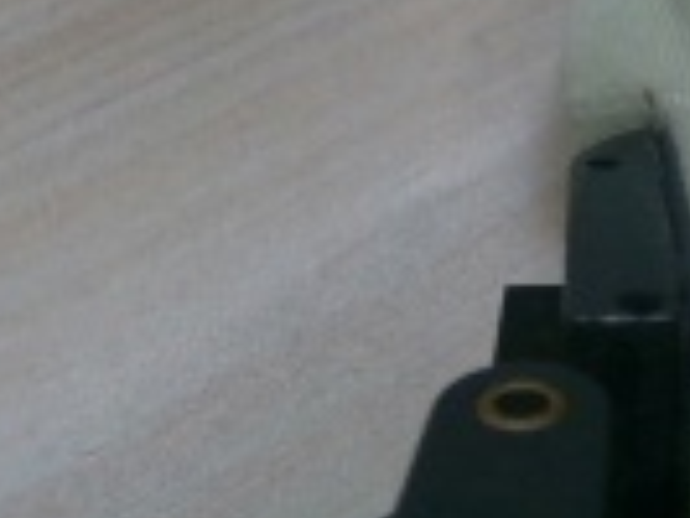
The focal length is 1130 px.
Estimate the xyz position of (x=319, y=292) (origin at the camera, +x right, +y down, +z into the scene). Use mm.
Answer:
(-2, 3, 117)

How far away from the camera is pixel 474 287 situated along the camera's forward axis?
0.116m

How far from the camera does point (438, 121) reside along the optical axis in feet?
0.401

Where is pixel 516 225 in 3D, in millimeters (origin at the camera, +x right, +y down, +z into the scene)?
(18, -3, 117)

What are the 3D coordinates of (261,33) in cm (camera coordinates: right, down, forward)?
(-0.9, -2.5, 12.7)

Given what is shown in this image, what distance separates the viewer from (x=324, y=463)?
0.365ft

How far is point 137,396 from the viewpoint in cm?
11.5

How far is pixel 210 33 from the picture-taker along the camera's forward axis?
0.128 m

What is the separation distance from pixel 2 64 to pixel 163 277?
0.098 feet

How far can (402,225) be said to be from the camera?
0.118m

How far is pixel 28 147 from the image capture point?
0.408 ft

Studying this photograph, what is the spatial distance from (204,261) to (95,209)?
0.012 meters

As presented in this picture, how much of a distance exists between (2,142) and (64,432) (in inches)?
1.22

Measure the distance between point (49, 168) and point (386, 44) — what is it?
3.6 cm

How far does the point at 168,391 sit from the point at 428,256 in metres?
0.027

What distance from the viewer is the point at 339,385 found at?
11.4 centimetres

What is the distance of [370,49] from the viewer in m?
0.126
